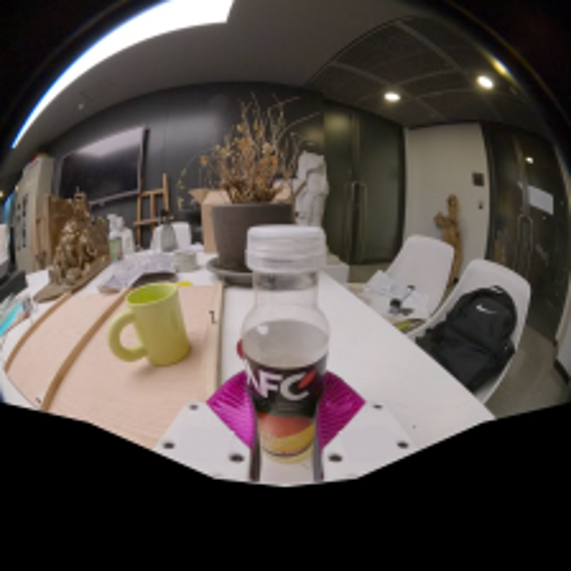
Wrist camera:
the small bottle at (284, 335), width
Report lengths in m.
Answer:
The true width of the small bottle at (284, 335) is 0.038 metres.
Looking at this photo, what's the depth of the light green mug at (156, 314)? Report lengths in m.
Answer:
The camera sees the light green mug at (156, 314) at a depth of 0.238 metres.
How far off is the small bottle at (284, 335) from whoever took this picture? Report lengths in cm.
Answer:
From the viewpoint of this photo, the small bottle at (284, 335) is 9.1 centimetres away.
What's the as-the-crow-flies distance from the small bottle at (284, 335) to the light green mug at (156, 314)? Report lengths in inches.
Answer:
distance from the small bottle at (284, 335) to the light green mug at (156, 314) is roughly 8.5 inches
